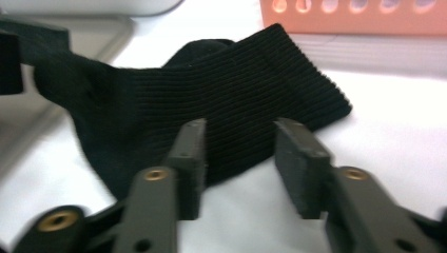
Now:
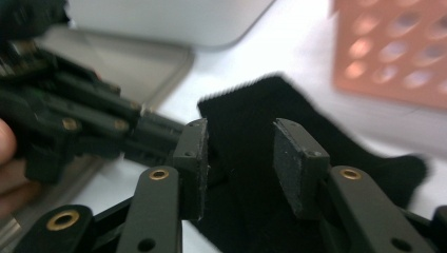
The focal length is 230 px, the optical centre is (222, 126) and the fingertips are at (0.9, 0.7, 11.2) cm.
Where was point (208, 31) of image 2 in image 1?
[146, 2]
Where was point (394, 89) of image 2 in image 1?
[316, 16]
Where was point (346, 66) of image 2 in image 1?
[273, 0]
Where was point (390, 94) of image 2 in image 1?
[313, 24]
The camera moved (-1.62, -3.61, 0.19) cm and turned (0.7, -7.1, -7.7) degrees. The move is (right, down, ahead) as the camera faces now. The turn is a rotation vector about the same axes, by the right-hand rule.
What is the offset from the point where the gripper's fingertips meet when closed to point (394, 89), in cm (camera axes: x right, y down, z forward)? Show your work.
Same point in image 1: (316, 16)
Lens distortion: small
Corrected for the turn = (316, 16) rotated by (-0.7, 7.1, 7.7) degrees = (365, 29)
Shift in y = 29 - 89 = -60 px
Pixels from centre = 29 - 126 = -97 px
Depth = (focal length * move down - pixels from centre * move ahead) / shift = (230 * (-3.61) - (-97) * 0.19) / (-60) = (-830.3 - (-18.43)) / (-60) = -811.87 / (-60) = 13.5 cm
Right of the camera = (x - centre x) * depth / focal length = (394 - 222) * 13.5 / 230 = 10.1 cm
Down from the camera = (y - centre y) * depth / focal length = (89 - 126) * 13.5 / 230 = -2.2 cm
Offset = (right, down, depth) - fingertips = (10.1, -2.2, 13.5) - (0.9, 0.7, 11.2) = (9.2, -2.9, 2.3) cm
Between the fingers? no
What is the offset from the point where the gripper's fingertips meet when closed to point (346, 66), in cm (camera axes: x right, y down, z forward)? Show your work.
Same point in image 1: (273, 0)
Lens distortion: small
Corrected for the turn = (273, 0) rotated by (-0.7, 7.1, 7.7) degrees = (321, 9)
Shift in y = 9 - 66 = -57 px
Pixels from centre = 9 - 126 = -117 px
Depth = (focal length * move down - pixels from centre * move ahead) / shift = (230 * (-3.61) - (-117) * 0.19) / (-57) = (-830.3 - (-22.23)) / (-57) = -808.07 / (-57) = 14.2 cm
Right of the camera = (x - centre x) * depth / focal length = (346 - 222) * 14.2 / 230 = 7.7 cm
Down from the camera = (y - centre y) * depth / focal length = (66 - 126) * 14.2 / 230 = -3.7 cm
Offset = (right, down, depth) - fingertips = (7.7, -3.7, 14.2) - (0.9, 0.7, 11.2) = (6.8, -4.4, 3.0) cm
Between the fingers? no
